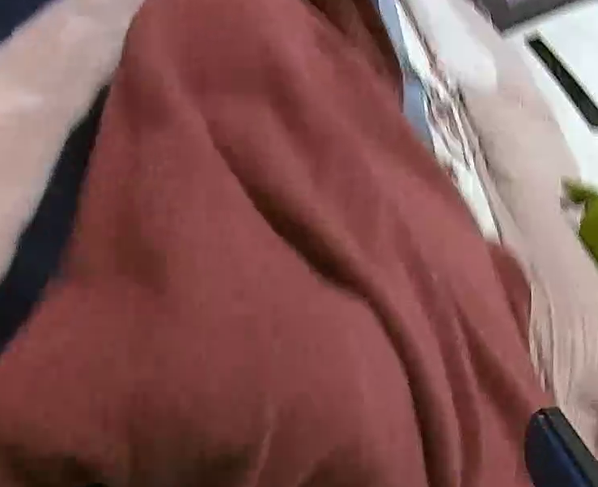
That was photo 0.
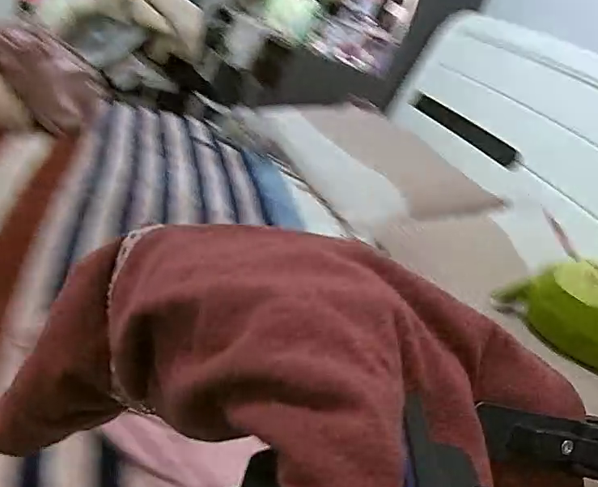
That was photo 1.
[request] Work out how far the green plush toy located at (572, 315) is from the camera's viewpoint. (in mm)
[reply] around 651 mm
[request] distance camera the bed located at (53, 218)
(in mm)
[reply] around 700 mm
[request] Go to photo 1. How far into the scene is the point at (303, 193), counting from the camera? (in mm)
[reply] around 1165 mm
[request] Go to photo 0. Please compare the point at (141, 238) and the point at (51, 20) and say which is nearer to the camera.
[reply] the point at (141, 238)
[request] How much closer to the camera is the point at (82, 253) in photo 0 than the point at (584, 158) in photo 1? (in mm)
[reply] 882 mm
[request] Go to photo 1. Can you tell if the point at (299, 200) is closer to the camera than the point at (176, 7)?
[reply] yep
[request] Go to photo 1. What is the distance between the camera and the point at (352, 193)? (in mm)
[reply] around 1105 mm
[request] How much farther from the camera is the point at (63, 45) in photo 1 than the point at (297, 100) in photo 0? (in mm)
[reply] 757 mm
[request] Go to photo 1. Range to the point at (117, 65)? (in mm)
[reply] around 1706 mm
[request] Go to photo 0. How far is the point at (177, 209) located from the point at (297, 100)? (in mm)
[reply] around 65 mm
